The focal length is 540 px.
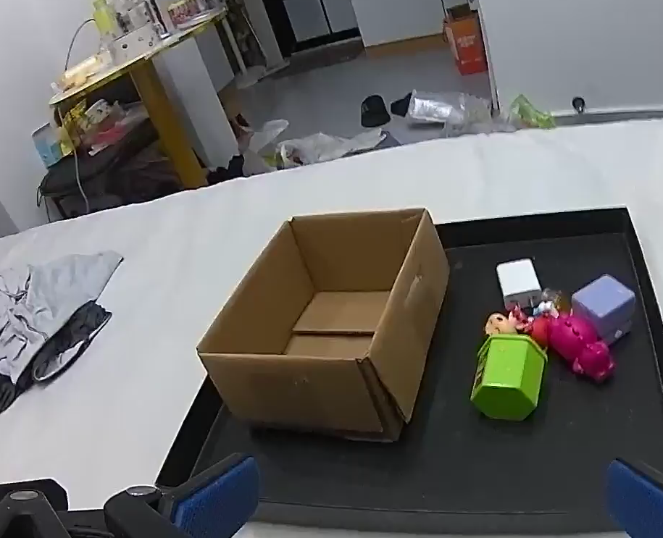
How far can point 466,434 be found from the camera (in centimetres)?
39.8

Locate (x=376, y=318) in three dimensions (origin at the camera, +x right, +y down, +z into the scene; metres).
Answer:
(0.044, 0.048, 0.524)

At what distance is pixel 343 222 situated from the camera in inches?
20.85

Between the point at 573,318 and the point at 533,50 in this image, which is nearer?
the point at 573,318

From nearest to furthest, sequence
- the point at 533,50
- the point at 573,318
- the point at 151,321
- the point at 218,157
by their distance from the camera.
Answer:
the point at 573,318 < the point at 151,321 < the point at 533,50 < the point at 218,157

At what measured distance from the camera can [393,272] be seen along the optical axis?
53.9cm

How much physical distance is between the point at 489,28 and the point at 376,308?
130.4 centimetres

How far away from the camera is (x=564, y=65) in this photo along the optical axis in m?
1.490

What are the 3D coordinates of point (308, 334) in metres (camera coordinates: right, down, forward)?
(-0.024, 0.065, 0.540)

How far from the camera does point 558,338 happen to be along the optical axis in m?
0.403

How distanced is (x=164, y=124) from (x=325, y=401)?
1.321m

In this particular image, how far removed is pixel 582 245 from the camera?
527 mm

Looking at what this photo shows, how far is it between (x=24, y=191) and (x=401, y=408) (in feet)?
6.118

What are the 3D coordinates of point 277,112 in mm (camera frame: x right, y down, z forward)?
(-288, -779, 2621)

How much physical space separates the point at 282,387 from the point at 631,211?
16.80 inches

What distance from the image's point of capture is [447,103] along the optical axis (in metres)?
1.830

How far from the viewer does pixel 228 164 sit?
2.123 meters

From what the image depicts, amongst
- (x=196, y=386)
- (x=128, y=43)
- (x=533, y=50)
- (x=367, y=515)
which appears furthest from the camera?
(x=533, y=50)

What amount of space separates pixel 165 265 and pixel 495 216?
495 mm

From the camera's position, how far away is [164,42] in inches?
48.64

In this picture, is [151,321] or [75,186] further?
[75,186]

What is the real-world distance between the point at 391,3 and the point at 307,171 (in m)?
2.144

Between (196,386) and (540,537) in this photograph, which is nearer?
(540,537)
